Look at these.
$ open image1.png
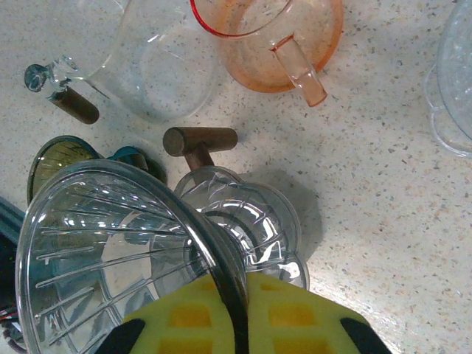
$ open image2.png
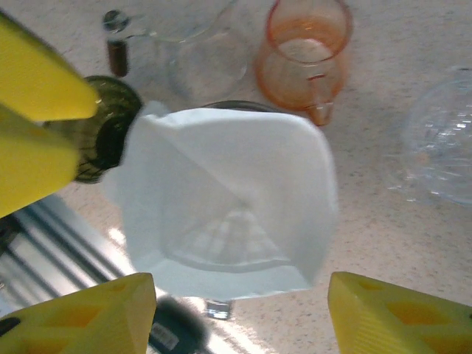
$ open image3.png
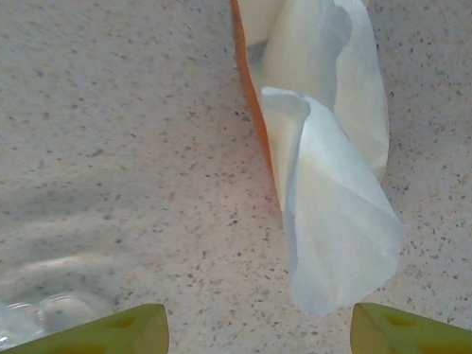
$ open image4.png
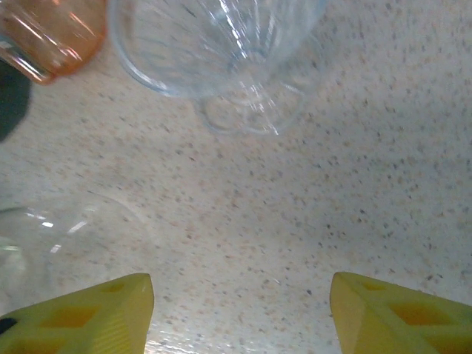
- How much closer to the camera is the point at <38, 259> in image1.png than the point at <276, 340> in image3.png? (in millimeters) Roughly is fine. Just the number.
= 92
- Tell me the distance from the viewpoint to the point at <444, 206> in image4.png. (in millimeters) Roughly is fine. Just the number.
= 158
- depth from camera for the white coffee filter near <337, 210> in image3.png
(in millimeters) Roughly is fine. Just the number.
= 148
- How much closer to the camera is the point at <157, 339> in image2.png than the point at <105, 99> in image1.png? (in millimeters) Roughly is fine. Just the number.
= 66
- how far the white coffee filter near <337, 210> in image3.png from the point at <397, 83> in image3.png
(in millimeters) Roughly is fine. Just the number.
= 146
